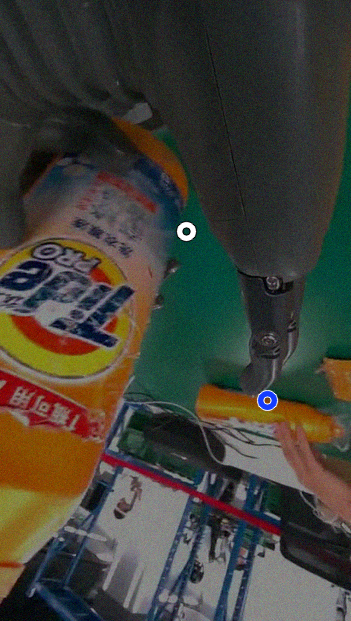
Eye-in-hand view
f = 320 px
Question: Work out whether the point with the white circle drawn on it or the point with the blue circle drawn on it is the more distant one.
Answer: the point with the blue circle drawn on it

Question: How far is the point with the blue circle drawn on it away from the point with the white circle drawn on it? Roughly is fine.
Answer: 369 mm

